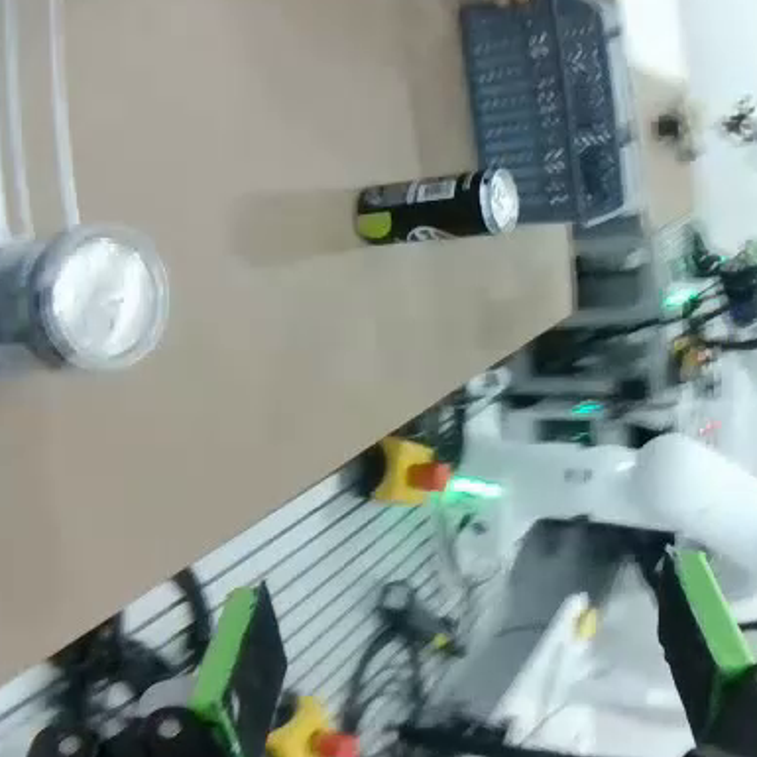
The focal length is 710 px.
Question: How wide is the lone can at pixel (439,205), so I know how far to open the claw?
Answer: Approximately 2.1 inches.

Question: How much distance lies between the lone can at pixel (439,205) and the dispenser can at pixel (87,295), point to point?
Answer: roughly 15.4 inches

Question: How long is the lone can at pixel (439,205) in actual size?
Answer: That's around 5.8 inches.

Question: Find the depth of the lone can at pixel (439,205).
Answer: Close to 23.5 inches.

